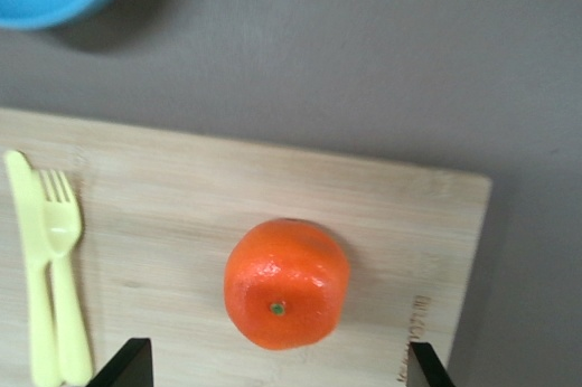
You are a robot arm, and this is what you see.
Q1. Give me the range from the camera to the orange located at [285, 283].
A: 119 mm B: 61 mm C: 232 mm D: 451 mm
A1. C: 232 mm

Q2. Does a 150 mm opening suffice to grasp the orange located at [285, 283] across its width?
A: Yes B: No
A2. A: Yes

